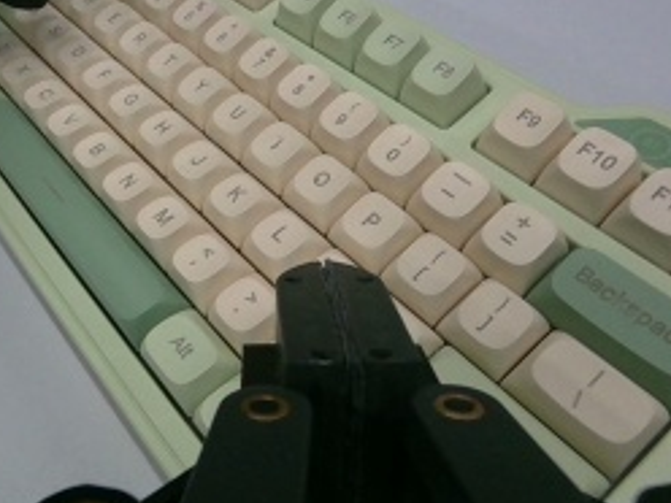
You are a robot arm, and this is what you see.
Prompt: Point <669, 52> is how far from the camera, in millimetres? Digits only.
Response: 217

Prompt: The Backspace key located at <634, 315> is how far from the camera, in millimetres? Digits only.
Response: 127

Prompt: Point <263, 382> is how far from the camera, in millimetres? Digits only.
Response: 81

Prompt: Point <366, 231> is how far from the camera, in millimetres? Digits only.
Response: 149

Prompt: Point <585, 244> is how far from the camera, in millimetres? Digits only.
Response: 144

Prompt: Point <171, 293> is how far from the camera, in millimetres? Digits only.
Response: 148

